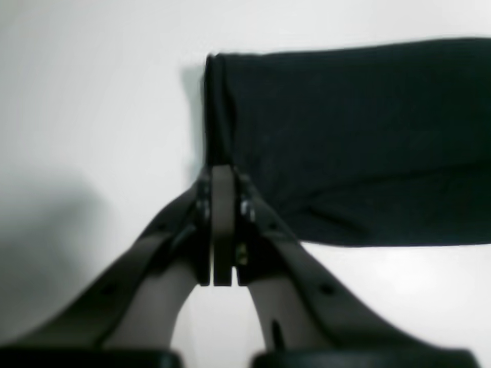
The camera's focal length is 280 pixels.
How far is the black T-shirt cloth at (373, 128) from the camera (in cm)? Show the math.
Physical span ≈ 17.4 cm
Endpoints: (371, 47), (377, 245)
Span in the image = √((377 - 371)² + (245 - 47)²) = 198 px
Distance from the camera = focal length · physical span / span in the image = 280 · 17.4 / 198 = 24.6 cm
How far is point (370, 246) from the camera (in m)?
0.225
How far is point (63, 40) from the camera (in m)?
0.264
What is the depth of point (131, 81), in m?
0.253
